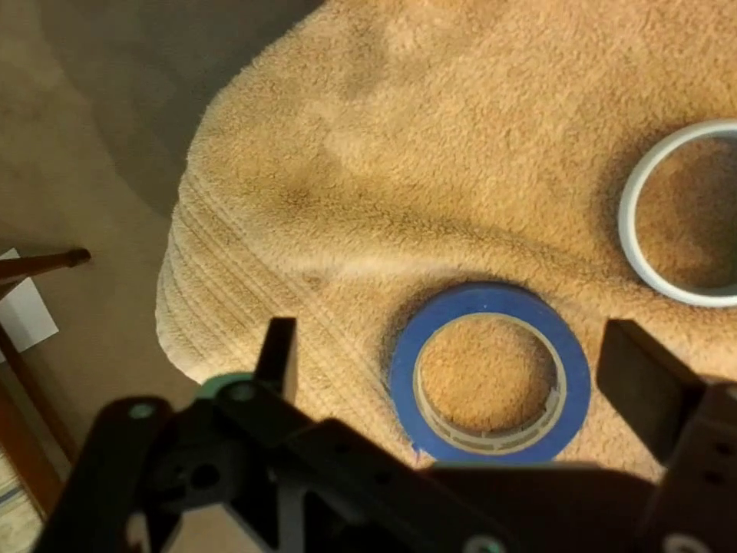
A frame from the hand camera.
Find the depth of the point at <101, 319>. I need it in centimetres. 121.0cm from the camera.
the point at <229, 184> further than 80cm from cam no
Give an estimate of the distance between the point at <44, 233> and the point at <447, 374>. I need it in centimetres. I get 116.5cm.
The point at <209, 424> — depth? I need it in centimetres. Somewhere near 11.1cm.
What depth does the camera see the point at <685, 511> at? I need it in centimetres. 7.7cm.
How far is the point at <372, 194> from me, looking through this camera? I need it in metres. 0.331m, roughly.
